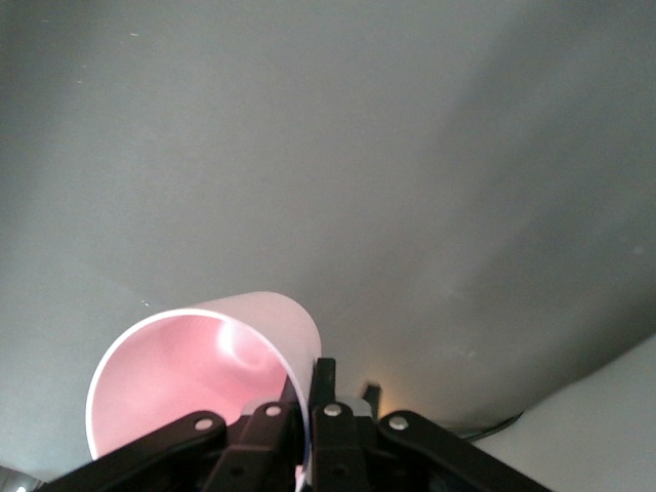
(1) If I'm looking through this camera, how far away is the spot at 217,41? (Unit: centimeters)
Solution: Roughly 49.1 cm.
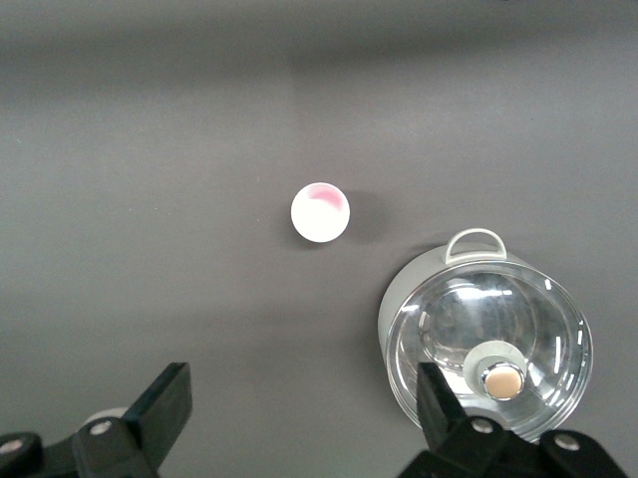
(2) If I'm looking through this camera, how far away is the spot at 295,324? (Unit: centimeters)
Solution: Roughly 61.3 cm.
